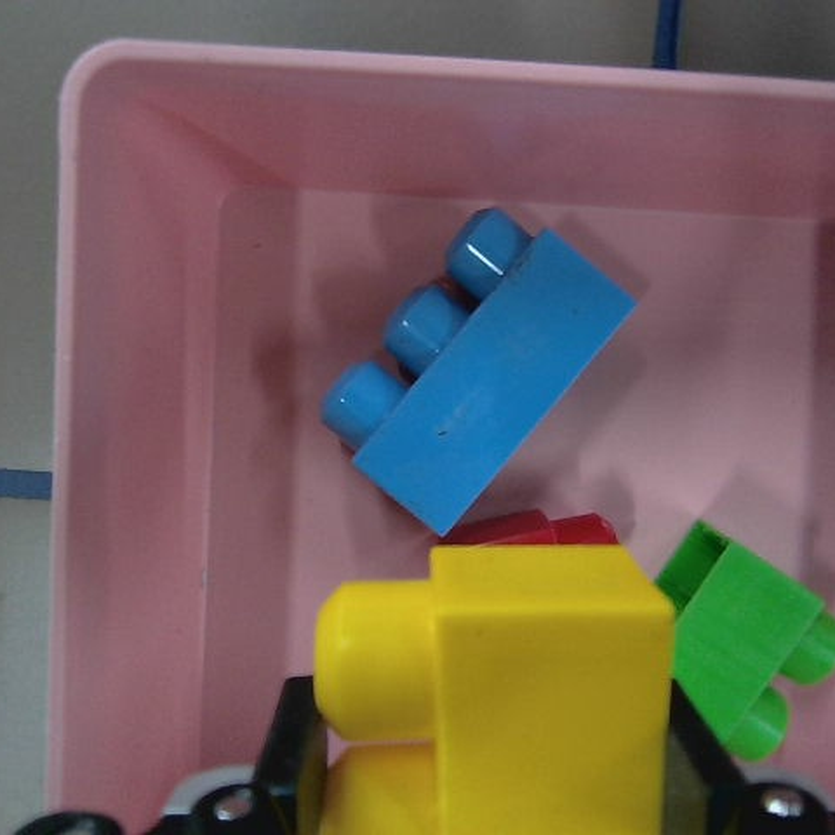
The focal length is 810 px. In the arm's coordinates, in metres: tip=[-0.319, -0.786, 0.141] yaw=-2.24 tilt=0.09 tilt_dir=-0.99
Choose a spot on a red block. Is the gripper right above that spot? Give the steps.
Red block: at (540, 529)
Spot straight below the gripper: (491, 710)
Offset right in the image ~ 0.025 m
Offset up in the image ~ 0.018 m
Image right, in the arm's axes = (cos(yaw), sin(yaw)) = (cos(-2.24), sin(-2.24)) = (-0.620, -0.784)
Image up, in the arm's axes = (-sin(yaw), cos(yaw)) = (0.784, -0.620)
Move = offset right * image right + offset up * image up = 0.025 * (-0.620, -0.784) + 0.018 * (0.784, -0.620) = (-0.001, -0.031) m
Target = tip + move = (-0.319, -0.786) + (-0.001, -0.031) = (-0.320, -0.817) m
Length of the move = sqrt((-0.001)**2 + (-0.031)**2) = 0.031 m
Lined up (within 0.02 m)? 0.031 >= 0.02, so no
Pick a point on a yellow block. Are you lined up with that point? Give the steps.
Yellow block: at (529, 679)
Spot straight below the gripper: (491, 710)
Offset right in the image ~ 0.003 m
Offset up in the image ~ 0.019 m
Image right, in the arm's axes = (cos(yaw), sin(yaw)) = (cos(-2.24), sin(-2.24)) = (-0.620, -0.784)
Image up, in the arm's axes = (-sin(yaw), cos(yaw)) = (0.784, -0.620)
Move = offset right * image right + offset up * image up = 0.003 * (-0.620, -0.784) + 0.019 * (0.784, -0.620) = (0.013, -0.014) m
Target = tip + move = (-0.319, -0.786) + (0.013, -0.014) = (-0.306, -0.800) m
Length of the move = sqrt(0.013**2 + (-0.014)**2) = 0.019 m
Lined up (within 0.02 m)? 0.019 < 0.02, so yes
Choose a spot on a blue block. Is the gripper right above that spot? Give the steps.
Blue block: at (496, 394)
Spot straight below the gripper: (491, 710)
Offset right in the image ~ 0.012 m
Offset up in the image ~ 0.063 m
Image right, in the arm's axes = (cos(yaw), sin(yaw)) = (cos(-2.24), sin(-2.24)) = (-0.620, -0.784)
Image up, in the arm's axes = (-sin(yaw), cos(yaw)) = (0.784, -0.620)
Move = offset right * image right + offset up * image up = 0.012 * (-0.620, -0.784) + 0.063 * (0.784, -0.620) = (0.042, -0.048) m
Target = tip + move = (-0.319, -0.786) + (0.042, -0.048) = (-0.277, -0.834) m
Length of the move = sqrt(0.042**2 + (-0.048)**2) = 0.064 m
Lined up (within 0.02 m)? 0.064 >= 0.02, so no
